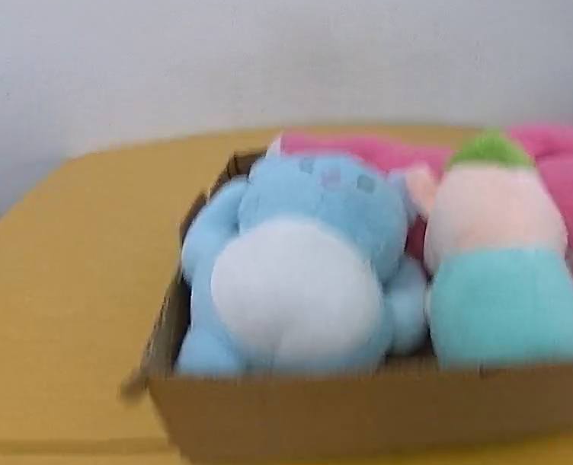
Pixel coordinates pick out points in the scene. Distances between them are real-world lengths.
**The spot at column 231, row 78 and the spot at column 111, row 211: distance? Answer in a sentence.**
They're about 16.5 inches apart.

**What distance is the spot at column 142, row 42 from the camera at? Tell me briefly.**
Maybe 35.3 inches.

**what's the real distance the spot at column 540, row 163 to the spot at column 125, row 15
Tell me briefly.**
33.2 inches

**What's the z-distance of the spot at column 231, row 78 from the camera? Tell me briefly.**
36.7 inches.

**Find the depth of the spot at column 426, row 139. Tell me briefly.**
About 33.6 inches from the camera.

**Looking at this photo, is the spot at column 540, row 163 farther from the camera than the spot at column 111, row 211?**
nope

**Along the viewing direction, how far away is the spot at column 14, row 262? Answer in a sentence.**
The depth is 21.9 inches.

